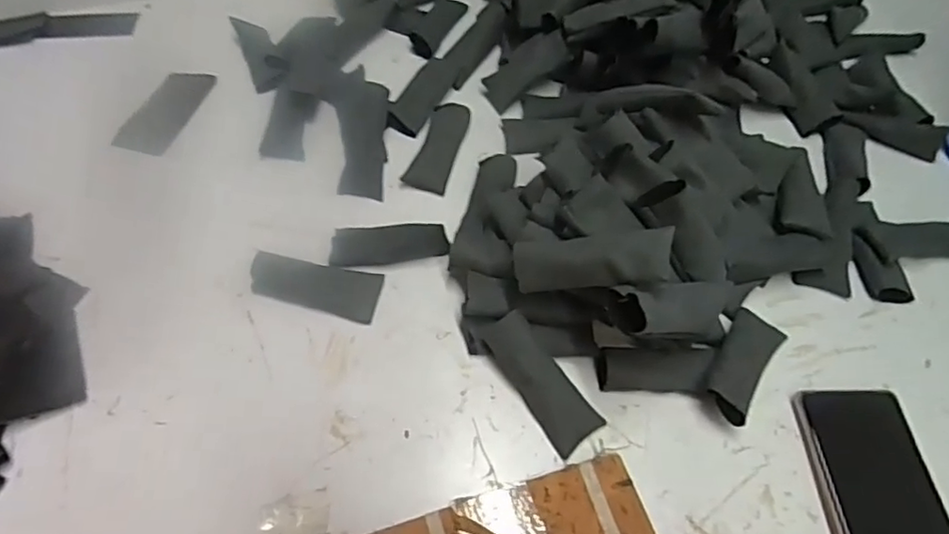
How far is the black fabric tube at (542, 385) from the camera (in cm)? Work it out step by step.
Opposite edges: (491, 322), (584, 440)
True size: about 10.9 cm
Apparent size = sqrt((584 - 491)^2 + (440 - 322)^2) = 150 px
Focal length: about 610 px
Depth = focal length * true size / apparent size = 610 * 10.9 / 150 = 44.3 cm
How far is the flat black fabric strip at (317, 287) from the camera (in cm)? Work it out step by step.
Opposite edges: (250, 273), (379, 297)
True size: about 10.8 cm
Apparent size = sqrt((379 - 250)^2 + (297 - 273)^2) = 131 px
Depth = focal length * true size / apparent size = 610 * 10.8 / 131 = 50.3 cm
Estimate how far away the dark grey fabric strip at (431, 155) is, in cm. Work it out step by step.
Opposite edges: (453, 103), (421, 190)
True size: about 9.0 cm
Apparent size = sqrt((453 - 421)^2 + (190 - 103)^2) = 93 px
Depth = focal length * true size / apparent size = 610 * 9.0 / 93 = 59.0 cm
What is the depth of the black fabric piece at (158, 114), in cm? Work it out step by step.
Opposite edges: (112, 144), (216, 77)
True size: about 12.7 cm
Apparent size = sqrt((216 - 112)^2 + (144 - 77)^2) = 124 px
Depth = focal length * true size / apparent size = 610 * 12.7 / 124 = 62.5 cm
